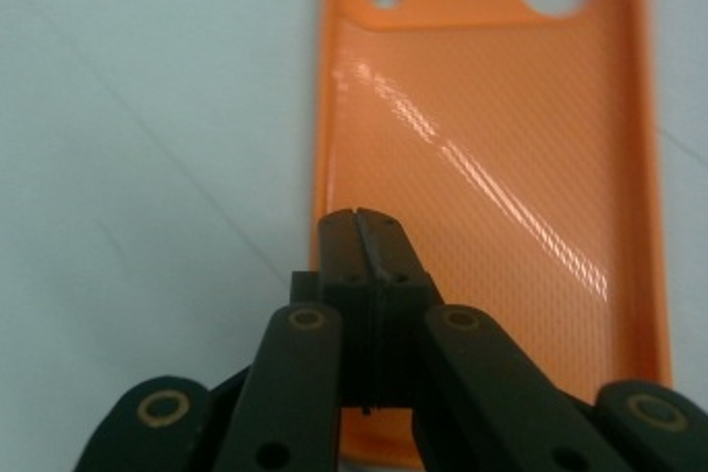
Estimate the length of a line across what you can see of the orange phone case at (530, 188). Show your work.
Actual size ≈ 8.2 cm
Opposite edges: (315, 188), (655, 188)
Size in pixels = 655 - 315 = 340 px
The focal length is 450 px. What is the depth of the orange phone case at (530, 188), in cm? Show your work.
Distance = focal length · actual size / size in pixels = 450 · 8.2 / 340 = 10.9 cm
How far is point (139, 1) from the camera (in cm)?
14.1
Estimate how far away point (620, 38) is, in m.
0.113
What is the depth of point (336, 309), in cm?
7.5
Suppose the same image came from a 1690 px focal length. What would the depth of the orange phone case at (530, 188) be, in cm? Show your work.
Distance = focal length · actual size / size in pixels = 1690 · 8.2 / 340 = 40.8 cm
